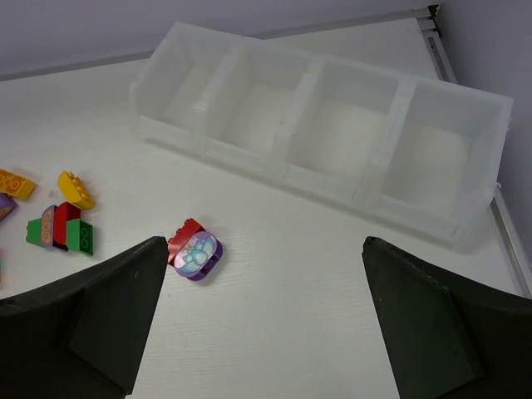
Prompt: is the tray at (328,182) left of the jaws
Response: nope

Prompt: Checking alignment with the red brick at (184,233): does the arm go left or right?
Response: left

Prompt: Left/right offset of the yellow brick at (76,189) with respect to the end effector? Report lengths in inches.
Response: left by 10.6 inches

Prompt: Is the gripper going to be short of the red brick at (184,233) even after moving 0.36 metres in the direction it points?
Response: nope

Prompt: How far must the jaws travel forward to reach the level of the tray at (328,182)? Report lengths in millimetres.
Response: 201 millimetres

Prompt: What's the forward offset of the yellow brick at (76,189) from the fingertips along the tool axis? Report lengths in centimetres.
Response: 22.9 centimetres

